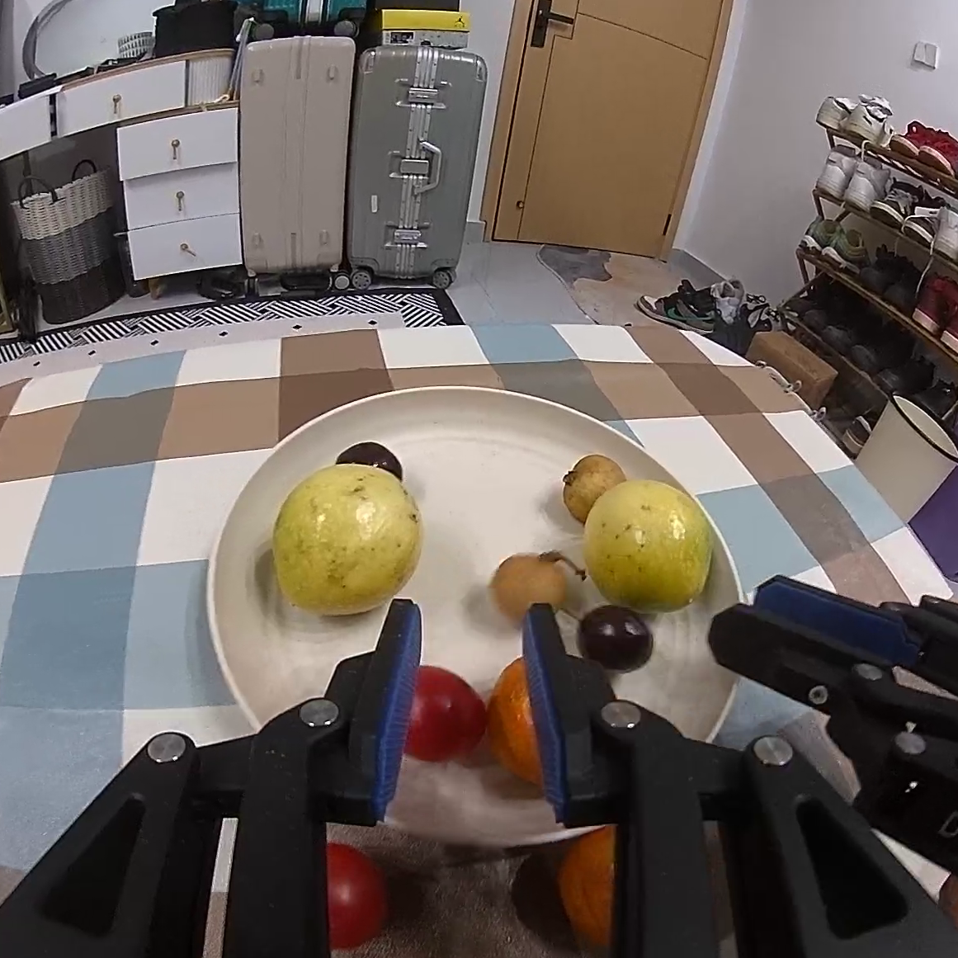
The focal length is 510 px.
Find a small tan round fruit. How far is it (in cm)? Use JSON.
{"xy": [593, 476], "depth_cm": 20.8}
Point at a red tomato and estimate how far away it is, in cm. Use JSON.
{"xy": [446, 722], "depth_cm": 12.7}
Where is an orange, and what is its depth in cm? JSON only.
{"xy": [511, 733], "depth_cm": 12.3}
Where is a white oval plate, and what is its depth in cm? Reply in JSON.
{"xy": [488, 457], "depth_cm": 23.9}
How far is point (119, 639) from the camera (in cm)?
15.1
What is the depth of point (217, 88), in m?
0.89
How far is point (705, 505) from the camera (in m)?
0.25
